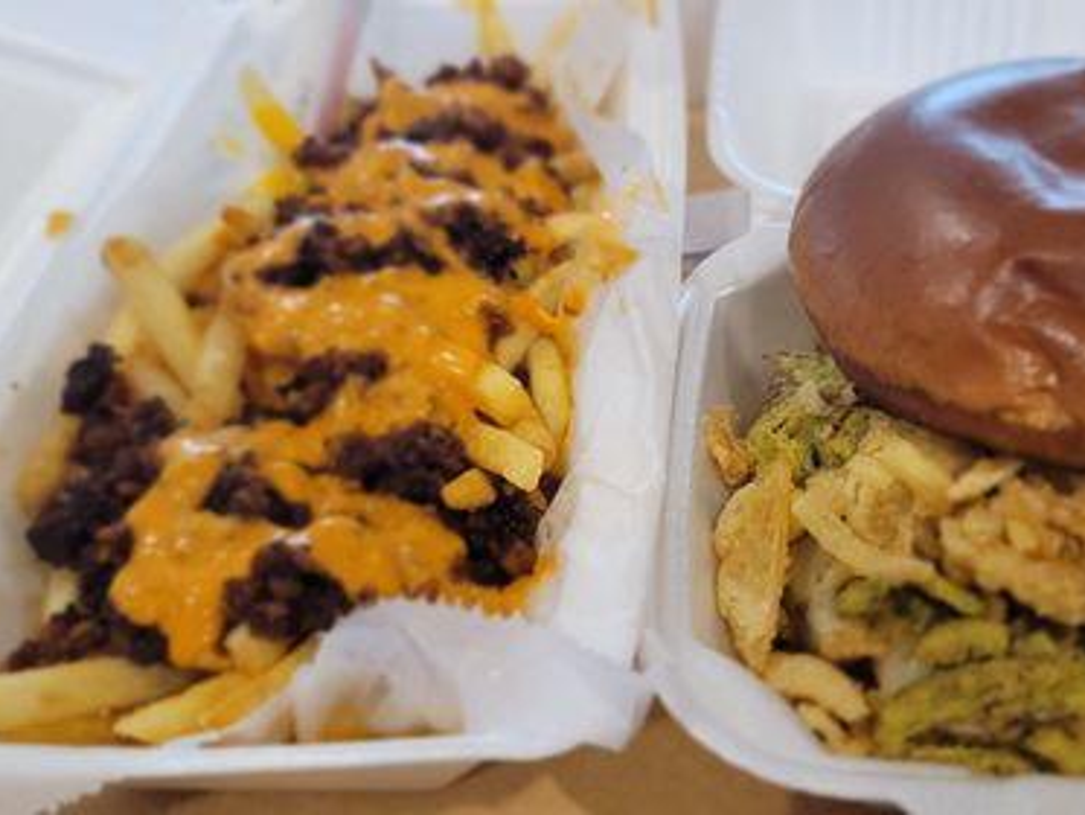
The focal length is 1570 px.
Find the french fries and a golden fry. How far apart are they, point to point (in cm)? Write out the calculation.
French fries: pixel (292, 426), depth ≈ 34.5 cm
Golden fry: pixel (27, 697), depth ≈ 30.1 cm
Difference in the image plane ≈ 6.5 cm
Depth difference = 34.5 − 30.1 = 4.4 cm
Straight-line distance = √(difference in the image plane² + depth difference²) = √(6.5² + 4.4²) = 7.8 cm
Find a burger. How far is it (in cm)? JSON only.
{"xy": [1077, 438], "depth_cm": 25.9}
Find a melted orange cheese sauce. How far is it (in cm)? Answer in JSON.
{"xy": [356, 324], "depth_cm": 35.2}
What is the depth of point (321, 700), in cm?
29.8
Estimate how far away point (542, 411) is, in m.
0.35
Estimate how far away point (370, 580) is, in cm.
31.2
